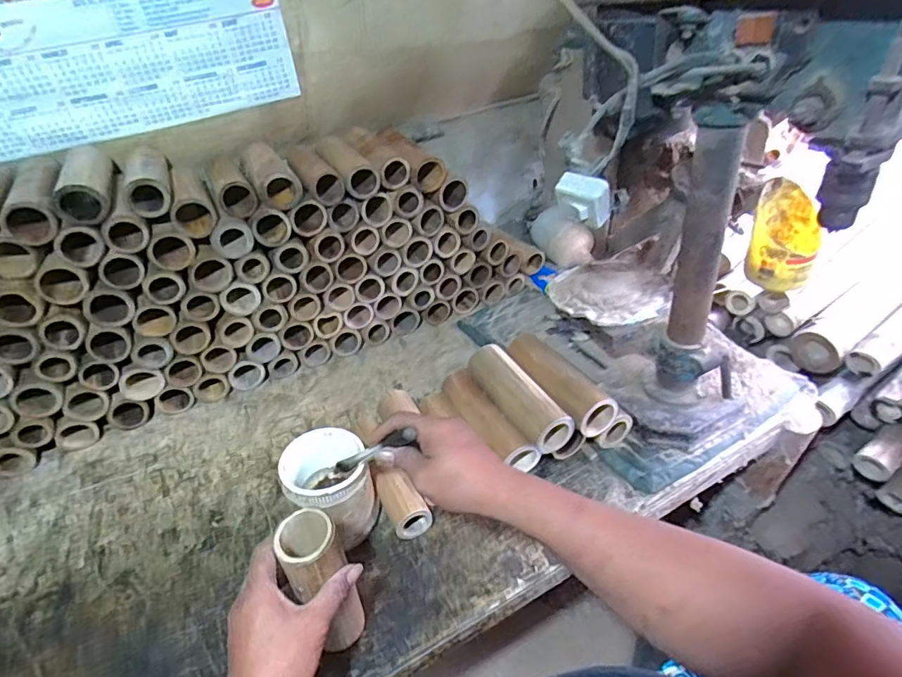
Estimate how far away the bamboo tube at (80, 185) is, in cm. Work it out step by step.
Endpoints: (84, 146), (84, 225)
Real size ≈ 10.6 cm
Apparent size = 225 - 146 = 79 px
Focal length ≈ 510 px
Distance = focal length * real size / apparent size = 510 * 10.6 / 79 = 68.4 cm
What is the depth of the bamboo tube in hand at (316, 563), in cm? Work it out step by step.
Endpoints: (294, 511), (346, 648)
Real size ≈ 14.3 cm
Apparent size = sqrt((346 - 294)^2 + (648 - 511)^2) = 147 px
Distance = focal length * real size / apparent size = 510 * 14.3 / 147 = 49.6 cm
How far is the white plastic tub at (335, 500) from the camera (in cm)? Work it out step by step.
Endpoints: (285, 447), (374, 526)
Real size ≈ 14.4 cm
Apparent size = sqrt((374 - 285)^2 + (526 - 447)^2) = 119 px
Distance = focal length * real size / apparent size = 510 * 14.4 / 119 = 61.7 cm
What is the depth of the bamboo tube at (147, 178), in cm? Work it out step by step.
Endpoints: (145, 146), (150, 219)
Real size ≈ 10.3 cm
Apparent size = sqrt((150 - 145)^2 + (219 - 146)^2) = 73 px
Distance = focal length * real size / apparent size = 510 * 10.3 / 73 = 72.0 cm
